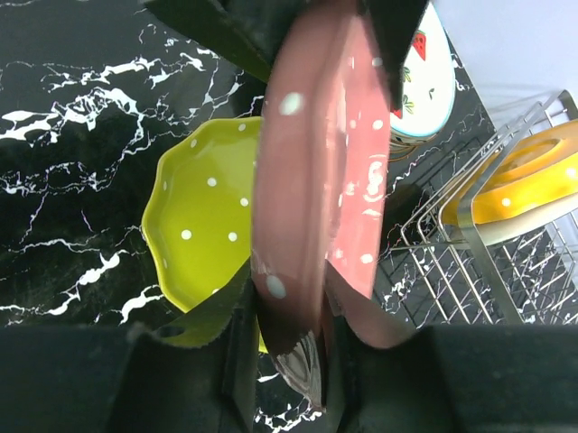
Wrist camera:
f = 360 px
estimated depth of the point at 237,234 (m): 0.29
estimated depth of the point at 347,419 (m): 0.07
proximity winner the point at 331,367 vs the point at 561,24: point at 331,367
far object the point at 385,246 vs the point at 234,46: point at 385,246
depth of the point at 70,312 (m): 0.22
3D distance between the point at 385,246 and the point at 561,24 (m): 0.42
